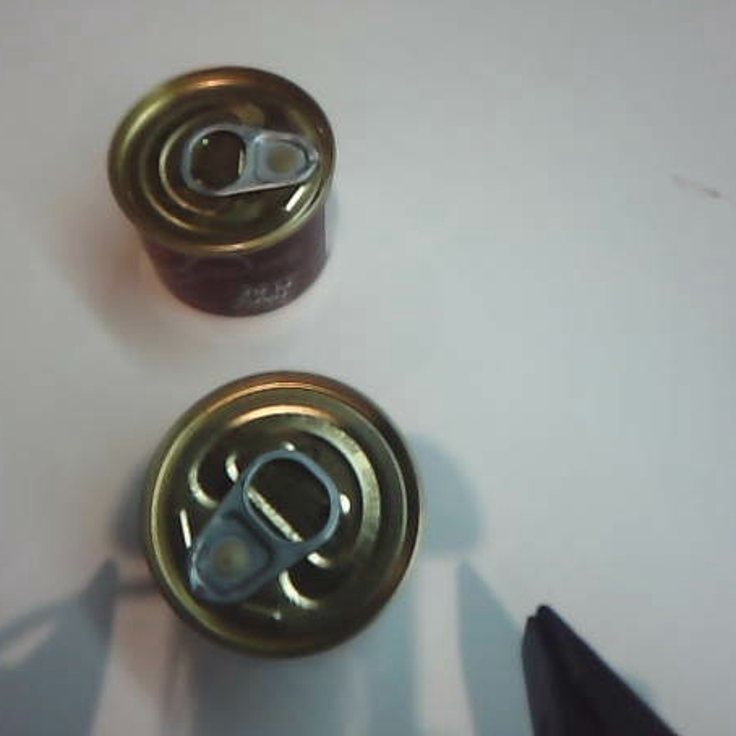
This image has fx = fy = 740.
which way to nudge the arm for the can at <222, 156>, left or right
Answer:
My answer: left.
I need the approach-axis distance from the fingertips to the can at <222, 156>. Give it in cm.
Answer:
11.7 cm from the fingertips.
